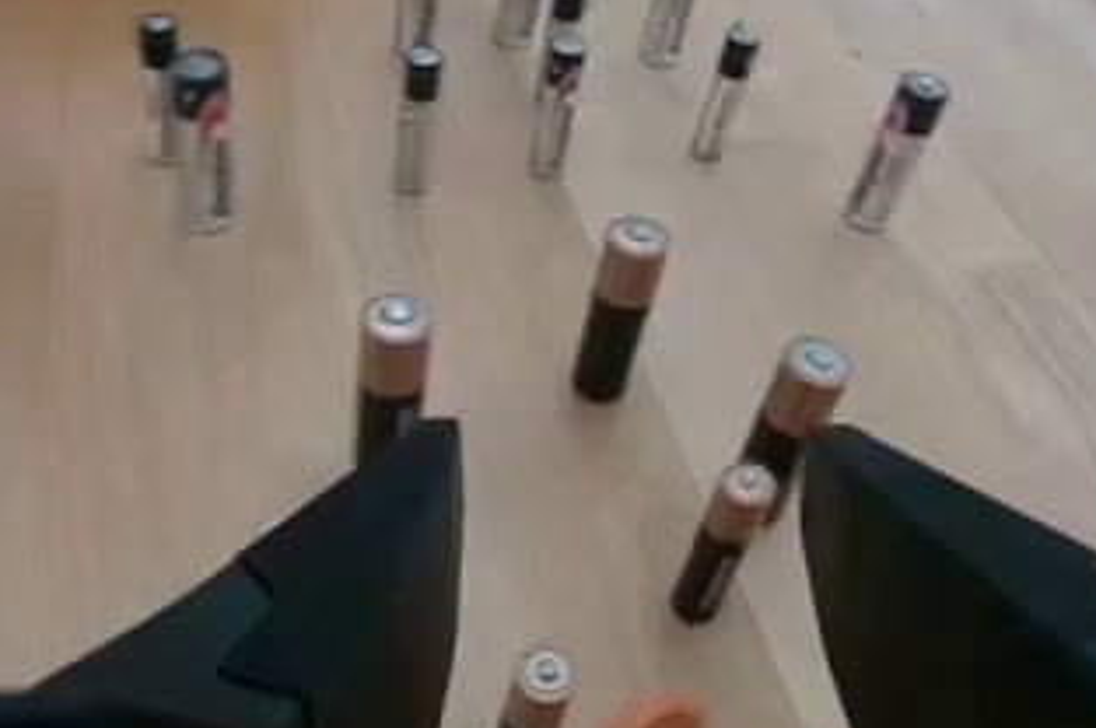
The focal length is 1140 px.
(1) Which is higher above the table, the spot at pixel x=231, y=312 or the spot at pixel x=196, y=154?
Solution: It's the spot at pixel x=196, y=154.
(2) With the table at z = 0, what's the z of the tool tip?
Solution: The tips are 11.2 cm up.
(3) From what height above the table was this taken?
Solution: The camera is at 19.7 cm.
